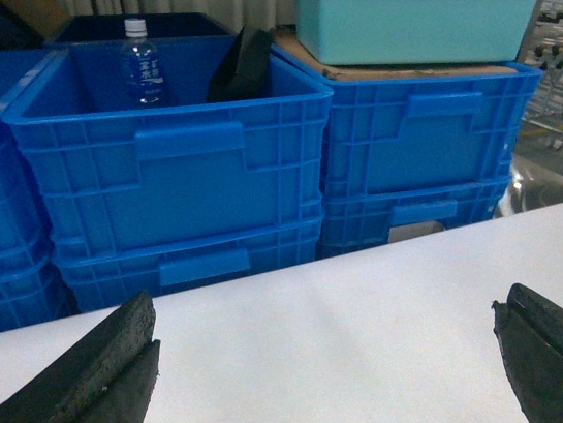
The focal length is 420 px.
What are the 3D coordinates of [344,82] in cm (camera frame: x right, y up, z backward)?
(7.4, 15.2, -48.9)

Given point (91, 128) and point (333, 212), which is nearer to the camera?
point (91, 128)

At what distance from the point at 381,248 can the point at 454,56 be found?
0.30 meters

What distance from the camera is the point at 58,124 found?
1.226 feet

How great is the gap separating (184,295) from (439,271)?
307 millimetres

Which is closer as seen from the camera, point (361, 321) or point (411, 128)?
point (361, 321)

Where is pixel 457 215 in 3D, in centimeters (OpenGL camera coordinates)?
(26.8, -0.6, -63.0)

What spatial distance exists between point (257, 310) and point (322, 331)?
0.244ft

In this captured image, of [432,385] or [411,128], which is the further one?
[411,128]

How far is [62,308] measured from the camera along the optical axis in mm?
489

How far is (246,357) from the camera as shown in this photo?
403mm

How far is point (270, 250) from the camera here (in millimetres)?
519

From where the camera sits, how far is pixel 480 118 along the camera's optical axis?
0.56 metres

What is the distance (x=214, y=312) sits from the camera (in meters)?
0.45

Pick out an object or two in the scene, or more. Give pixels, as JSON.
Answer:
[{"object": "water bottle", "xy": [141, 58]}]

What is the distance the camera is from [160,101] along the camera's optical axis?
0.72m

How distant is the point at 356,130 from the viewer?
1.706 ft

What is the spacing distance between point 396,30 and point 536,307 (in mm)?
547
